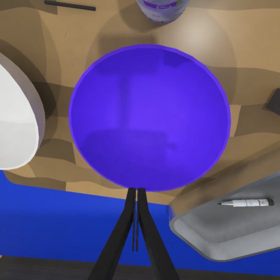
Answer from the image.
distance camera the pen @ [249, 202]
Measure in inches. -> 10.7in
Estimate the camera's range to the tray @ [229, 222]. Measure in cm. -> 31.6cm
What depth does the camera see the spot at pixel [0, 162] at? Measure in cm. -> 23.6cm
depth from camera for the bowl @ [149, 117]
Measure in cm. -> 22.6cm
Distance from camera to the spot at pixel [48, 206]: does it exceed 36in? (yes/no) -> no
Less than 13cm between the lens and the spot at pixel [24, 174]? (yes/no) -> no
